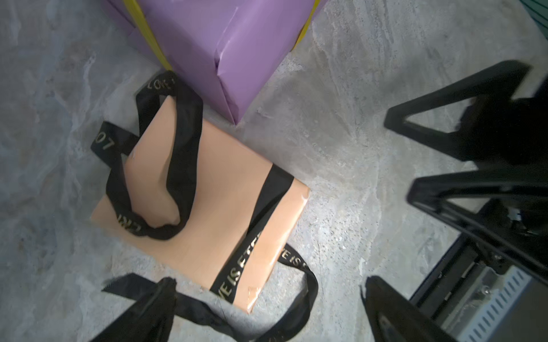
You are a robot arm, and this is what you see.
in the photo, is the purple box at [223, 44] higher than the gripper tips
Yes.
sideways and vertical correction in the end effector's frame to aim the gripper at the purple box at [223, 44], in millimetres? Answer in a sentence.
The alignment correction needed for the purple box at [223, 44] in the tool frame is 30 mm left and 102 mm up.
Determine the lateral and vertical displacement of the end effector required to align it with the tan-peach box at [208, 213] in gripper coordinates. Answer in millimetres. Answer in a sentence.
In the end effector's frame, pointing the fingers straight at the tan-peach box at [208, 213] calls for a shift of 59 mm left and 26 mm down.
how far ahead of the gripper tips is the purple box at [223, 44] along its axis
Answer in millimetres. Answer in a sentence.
Along the tool axis, the purple box at [223, 44] sits beyond the tool tip by 82 mm.
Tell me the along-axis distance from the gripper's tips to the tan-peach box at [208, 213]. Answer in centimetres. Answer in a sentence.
Depth-wise, along the approach, the tan-peach box at [208, 213] lies in front of the fingers by 9 cm.
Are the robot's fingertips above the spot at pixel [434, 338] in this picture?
Yes.
